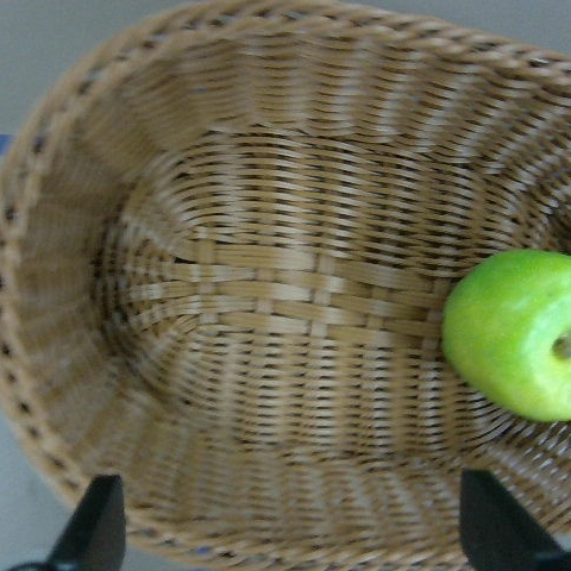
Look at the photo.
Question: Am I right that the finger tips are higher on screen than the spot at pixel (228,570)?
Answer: yes

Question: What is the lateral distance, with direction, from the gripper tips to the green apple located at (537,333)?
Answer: right: 11.6cm

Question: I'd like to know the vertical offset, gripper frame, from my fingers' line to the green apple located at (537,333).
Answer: up: 2.7cm

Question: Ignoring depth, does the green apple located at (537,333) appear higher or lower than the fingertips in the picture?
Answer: higher

